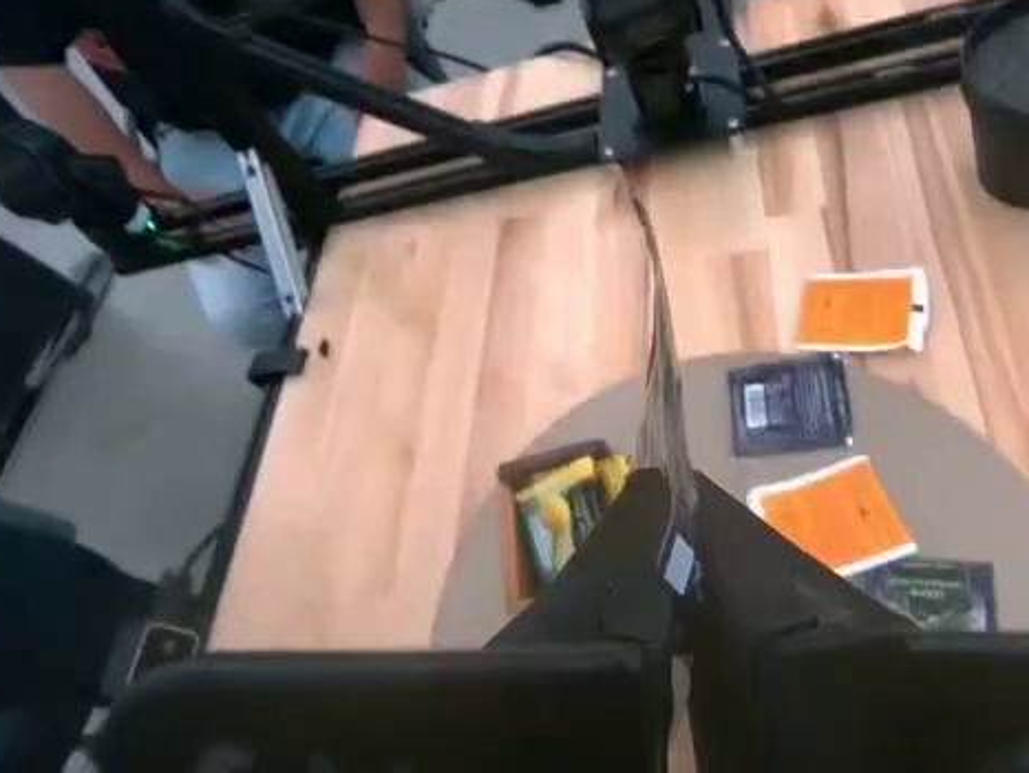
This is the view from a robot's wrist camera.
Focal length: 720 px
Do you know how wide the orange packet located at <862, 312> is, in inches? 3.2 inches.
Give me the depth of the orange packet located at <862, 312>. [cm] 48.0 centimeters.
